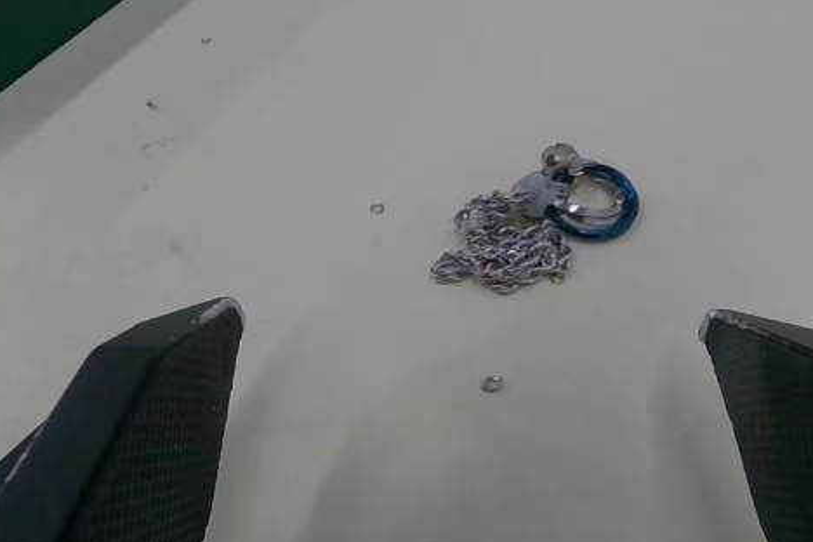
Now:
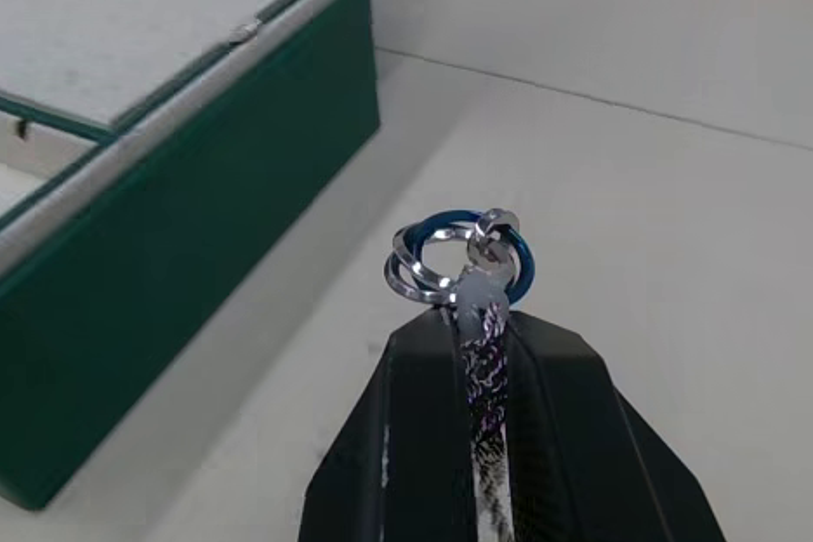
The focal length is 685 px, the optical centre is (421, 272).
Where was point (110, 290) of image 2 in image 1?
out of view
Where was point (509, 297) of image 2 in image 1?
on the gripper
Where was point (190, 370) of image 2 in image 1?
[51, 72]
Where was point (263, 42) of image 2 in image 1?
out of view
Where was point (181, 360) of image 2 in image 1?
[44, 67]
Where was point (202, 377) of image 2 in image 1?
[60, 75]
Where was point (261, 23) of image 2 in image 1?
out of view
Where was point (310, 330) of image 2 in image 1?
[157, 40]
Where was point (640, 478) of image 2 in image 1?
on the gripper
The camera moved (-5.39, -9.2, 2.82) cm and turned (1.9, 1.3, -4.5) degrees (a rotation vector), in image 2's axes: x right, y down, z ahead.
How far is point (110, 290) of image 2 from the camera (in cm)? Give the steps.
Match in image 1: out of view, so can't triangulate
Depth ≈ 15.4 cm
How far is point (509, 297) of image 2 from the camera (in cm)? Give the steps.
Match in image 1: it moves with the camera, so can't triangulate
Depth ≈ 10.4 cm
